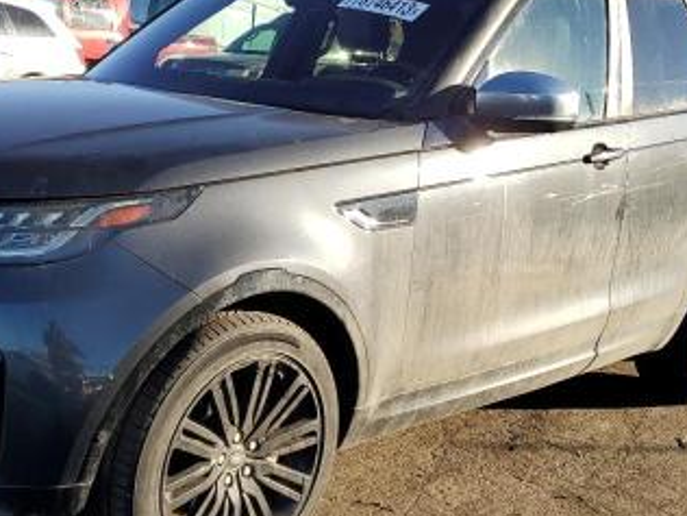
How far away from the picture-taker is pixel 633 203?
456cm

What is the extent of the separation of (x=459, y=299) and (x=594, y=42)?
4.38 ft

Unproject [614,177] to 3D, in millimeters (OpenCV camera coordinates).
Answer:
(1011, -298, 4415)

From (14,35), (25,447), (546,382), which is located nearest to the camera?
(25,447)

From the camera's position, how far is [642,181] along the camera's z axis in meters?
4.59

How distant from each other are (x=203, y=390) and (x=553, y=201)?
63.1 inches

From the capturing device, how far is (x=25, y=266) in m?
2.80

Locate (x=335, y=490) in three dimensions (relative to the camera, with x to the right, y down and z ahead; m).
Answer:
(-0.03, 0.86, 4.23)

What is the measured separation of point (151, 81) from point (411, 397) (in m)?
1.52

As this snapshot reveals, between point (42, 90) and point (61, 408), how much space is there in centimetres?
148

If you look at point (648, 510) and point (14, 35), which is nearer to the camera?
point (648, 510)

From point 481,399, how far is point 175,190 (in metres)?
1.59

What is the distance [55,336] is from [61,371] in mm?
89

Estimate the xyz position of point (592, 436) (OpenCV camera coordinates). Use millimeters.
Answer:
(1084, 781, 5064)

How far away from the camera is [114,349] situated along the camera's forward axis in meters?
2.84

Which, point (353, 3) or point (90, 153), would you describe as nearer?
point (90, 153)

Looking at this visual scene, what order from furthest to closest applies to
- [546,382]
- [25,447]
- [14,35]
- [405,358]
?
[14,35], [546,382], [405,358], [25,447]

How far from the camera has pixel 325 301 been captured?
3361mm

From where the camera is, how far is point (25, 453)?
111 inches

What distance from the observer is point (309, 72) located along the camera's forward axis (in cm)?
405

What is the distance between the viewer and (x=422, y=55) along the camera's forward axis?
3.98 metres

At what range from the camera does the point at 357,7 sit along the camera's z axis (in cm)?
422

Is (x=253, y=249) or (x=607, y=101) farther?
(x=607, y=101)
